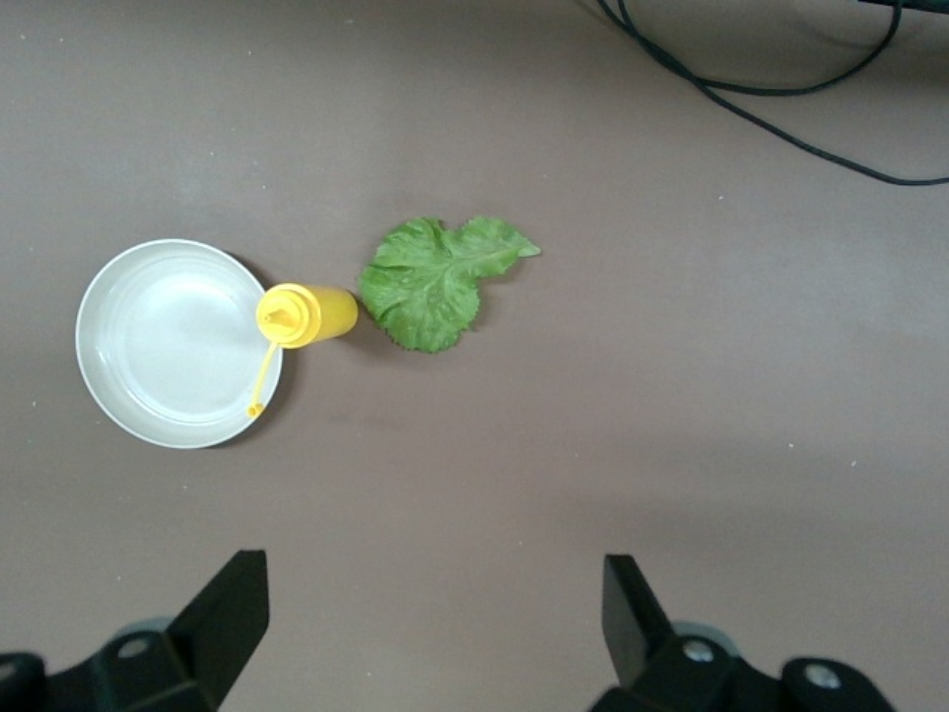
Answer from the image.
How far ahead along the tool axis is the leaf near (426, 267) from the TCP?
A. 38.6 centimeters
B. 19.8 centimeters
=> A
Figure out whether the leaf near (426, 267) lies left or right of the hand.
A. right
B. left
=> B
